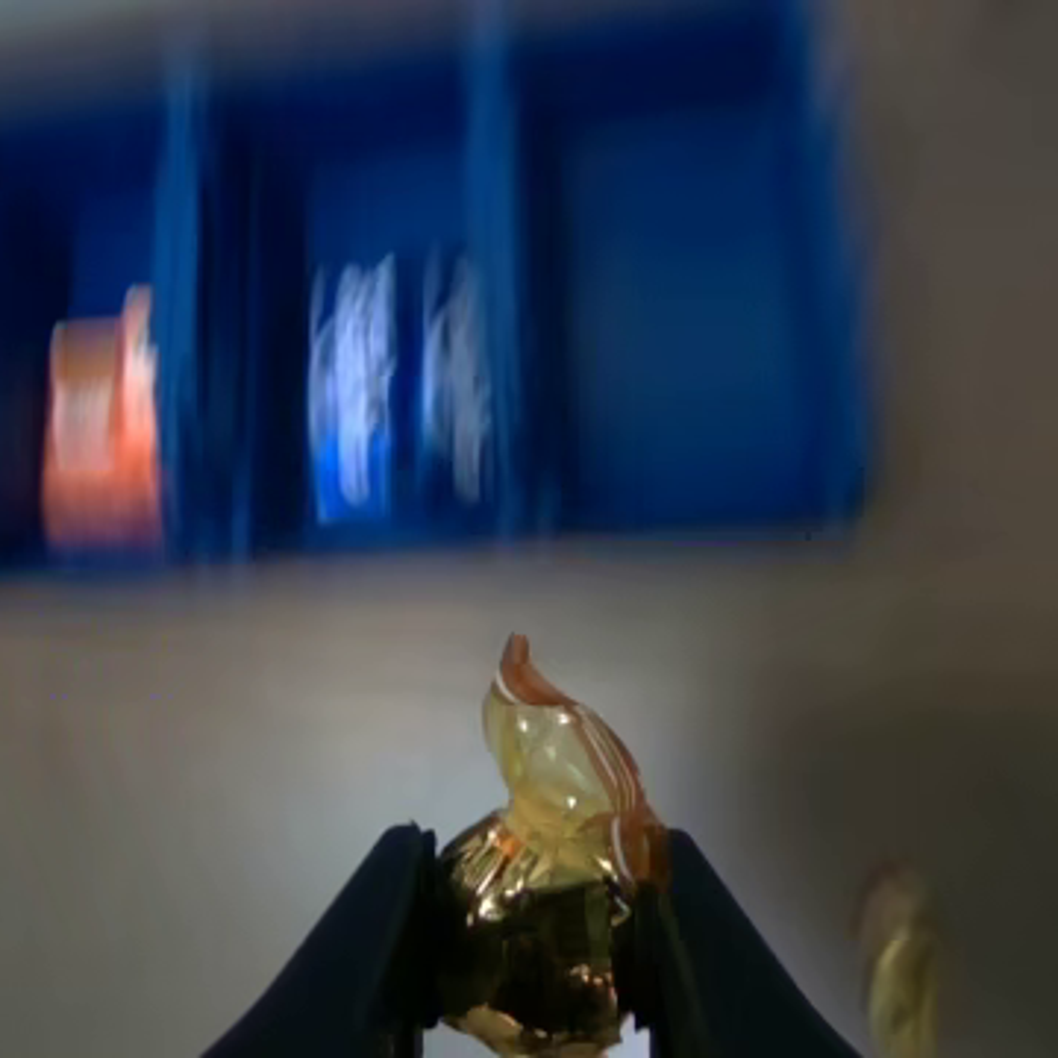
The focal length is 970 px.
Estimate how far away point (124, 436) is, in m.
0.339
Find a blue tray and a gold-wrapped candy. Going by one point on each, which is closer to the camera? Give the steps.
Blue tray: at (598, 160), depth ≈ 35.9 cm
Gold-wrapped candy: at (551, 865), depth ≈ 8.6 cm
Depths: 8.6 < 35.9
Closer to the camera: gold-wrapped candy
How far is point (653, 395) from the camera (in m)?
0.338
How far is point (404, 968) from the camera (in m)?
0.066
